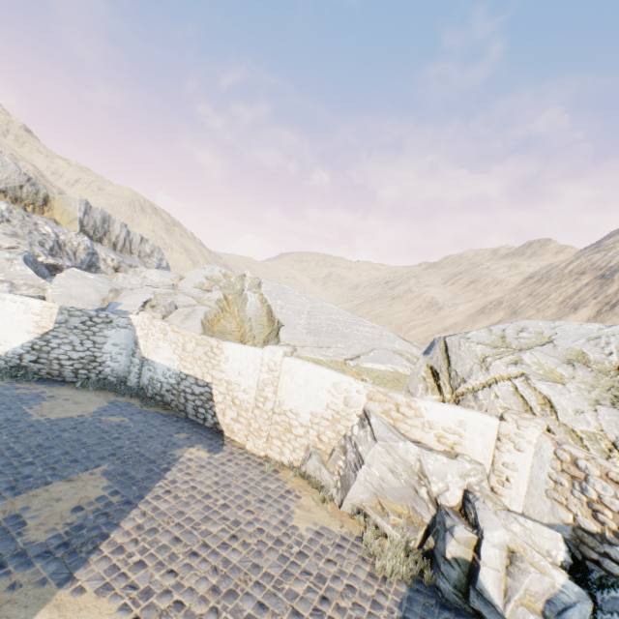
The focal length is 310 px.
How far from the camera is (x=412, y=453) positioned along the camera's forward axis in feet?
23.1

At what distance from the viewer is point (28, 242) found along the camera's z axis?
797 inches

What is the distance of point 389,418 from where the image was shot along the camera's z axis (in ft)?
25.6

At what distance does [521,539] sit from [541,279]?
212ft

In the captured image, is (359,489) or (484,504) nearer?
(484,504)

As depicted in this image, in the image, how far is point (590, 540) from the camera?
5102mm

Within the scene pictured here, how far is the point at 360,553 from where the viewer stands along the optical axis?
623 centimetres

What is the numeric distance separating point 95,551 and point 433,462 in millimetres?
6612

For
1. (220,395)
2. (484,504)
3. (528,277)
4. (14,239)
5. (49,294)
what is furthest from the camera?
(528,277)

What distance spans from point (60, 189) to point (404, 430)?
82.9 m

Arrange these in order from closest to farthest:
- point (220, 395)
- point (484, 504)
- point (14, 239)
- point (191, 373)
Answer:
point (484, 504) < point (220, 395) < point (191, 373) < point (14, 239)

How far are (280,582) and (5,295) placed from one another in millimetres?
14146

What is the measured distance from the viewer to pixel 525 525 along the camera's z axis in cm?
545

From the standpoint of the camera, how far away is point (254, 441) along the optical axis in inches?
373

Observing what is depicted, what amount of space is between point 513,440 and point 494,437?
14.4 inches

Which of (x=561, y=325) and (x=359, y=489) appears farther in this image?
(x=561, y=325)

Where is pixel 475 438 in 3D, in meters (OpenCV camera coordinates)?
(3.68, 2.86, 6.86)

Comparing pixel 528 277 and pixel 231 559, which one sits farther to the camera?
pixel 528 277

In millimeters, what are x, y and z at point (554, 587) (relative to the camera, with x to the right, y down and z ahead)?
(3853, 4369, 4863)

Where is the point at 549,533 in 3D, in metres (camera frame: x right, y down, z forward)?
(4.13, 3.84, 5.31)

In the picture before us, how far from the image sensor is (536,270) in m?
71.0

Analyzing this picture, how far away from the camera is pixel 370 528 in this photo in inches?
270

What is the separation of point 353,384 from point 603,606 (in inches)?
214
